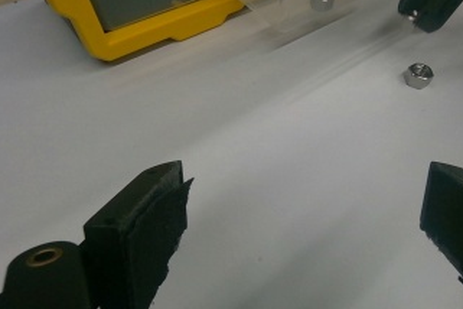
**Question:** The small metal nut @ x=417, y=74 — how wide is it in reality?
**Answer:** 2.5 cm

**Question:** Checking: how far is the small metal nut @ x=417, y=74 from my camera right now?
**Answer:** 28.5 cm

